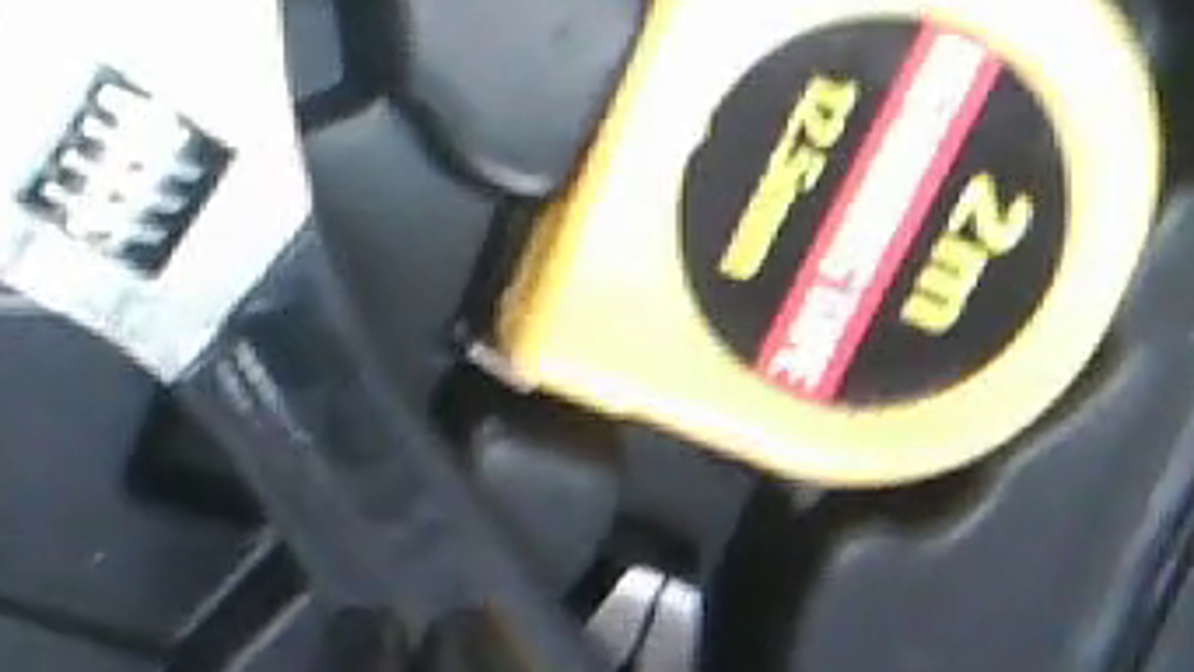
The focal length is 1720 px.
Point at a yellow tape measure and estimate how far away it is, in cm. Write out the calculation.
Location: (842, 246)
Opposite edges: (621, 87), (1114, 307)
Size in pixels = sqrt((1114 - 621)^2 + (307 - 87)^2) = 540 px
Real size: about 6.0 cm
Distance from the camera = focal length * real size / size in pixels = 1720 * 6.0 / 540 = 19.1 cm
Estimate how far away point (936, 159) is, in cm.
18.2
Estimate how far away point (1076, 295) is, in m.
0.187
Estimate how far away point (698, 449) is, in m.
0.201
